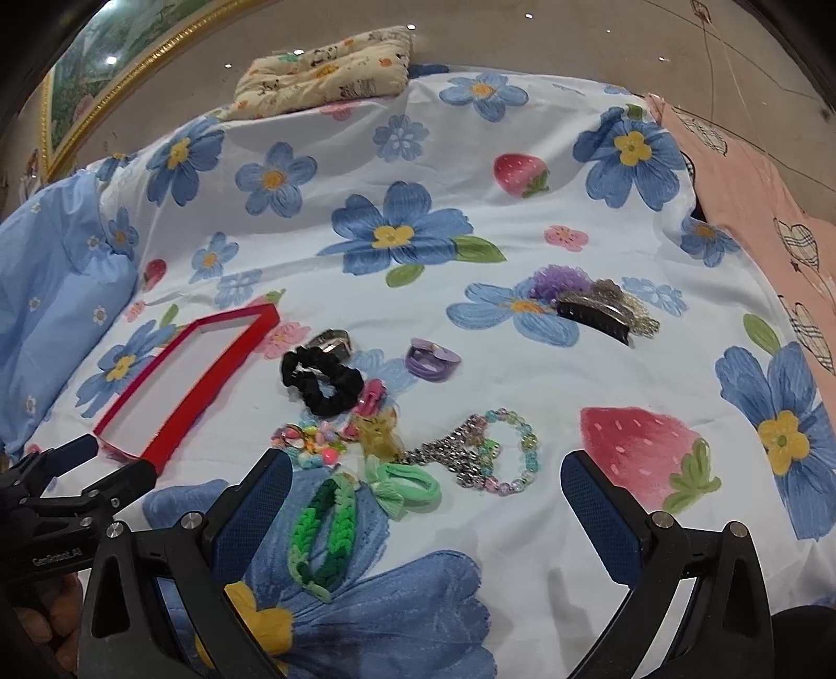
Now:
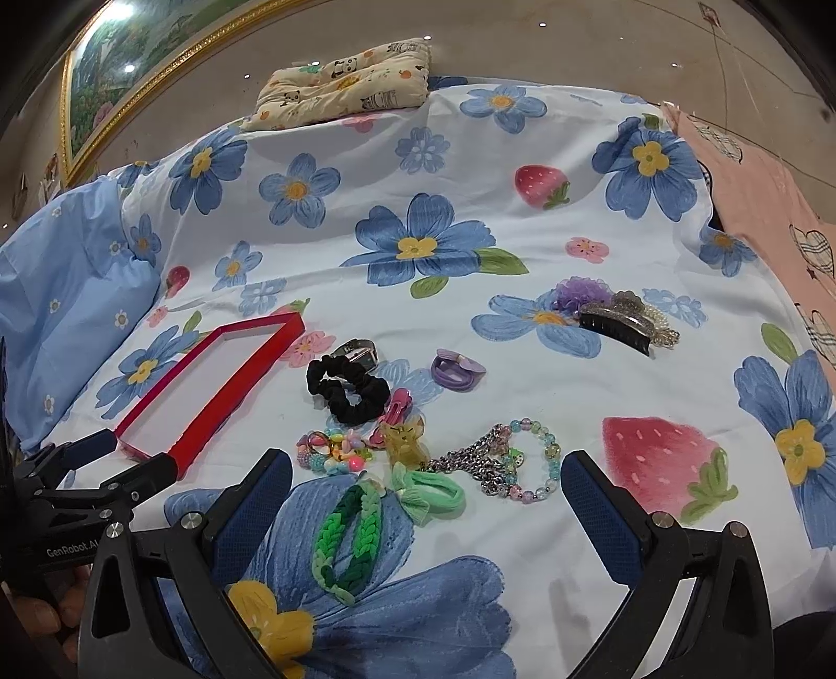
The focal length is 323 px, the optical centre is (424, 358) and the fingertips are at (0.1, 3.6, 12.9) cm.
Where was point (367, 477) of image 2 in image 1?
[341, 470]
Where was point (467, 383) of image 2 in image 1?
[442, 373]
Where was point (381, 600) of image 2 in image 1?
[357, 596]
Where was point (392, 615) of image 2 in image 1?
[369, 611]
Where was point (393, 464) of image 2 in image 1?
[366, 457]
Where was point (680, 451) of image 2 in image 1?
[660, 442]
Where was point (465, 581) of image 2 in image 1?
[442, 576]
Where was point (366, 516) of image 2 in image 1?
[340, 511]
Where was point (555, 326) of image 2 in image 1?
[532, 314]
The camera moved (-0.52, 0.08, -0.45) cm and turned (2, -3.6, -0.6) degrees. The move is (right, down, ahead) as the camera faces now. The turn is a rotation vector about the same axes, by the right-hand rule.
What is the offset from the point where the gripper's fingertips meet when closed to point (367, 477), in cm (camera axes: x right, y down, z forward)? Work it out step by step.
Match in image 1: (341, 470)
Lens distortion: small
With the camera's turn undone = (341, 470) rotated by (-2, 3.6, 0.6) degrees = (360, 480)
Disparity in x = 360 − 367 = -7 px, too small to triangulate
Depth by eye ≈ 21.4 cm
Right of the camera ≈ -4.0 cm
Down from the camera ≈ 8.4 cm
Offset = (right, down, depth) − fingertips = (-4.0, 8.4, 21.4) − (0.1, 3.6, 12.9) = (-4.1, 4.8, 8.5) cm
Would the fingertips close on that exact spot? no
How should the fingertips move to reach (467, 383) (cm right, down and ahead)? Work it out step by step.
Match in image 1: (442, 373)
Lens distortion: small
With the camera's turn undone = (442, 373) rotated by (-2, 3.6, 0.6) degrees = (462, 385)
Disparity in x = 462 − 467 = -5 px, too small to triangulate
Depth by eye ≈ 28.5 cm
Right of the camera = (x − centre x) × depth / focal length = (467 − 424) × 28.5 / 323 = 3.8 cm
Down from the camera = (y − centre y) × depth / focal length = (383 − 358) × 28.5 / 323 = 2.2 cm
Offset = (right, down, depth) − fingertips = (3.8, 2.2, 28.5) − (0.1, 3.6, 12.9) = (3.7, -1.4, 15.6) cm
Would the fingertips close on that exact spot? no
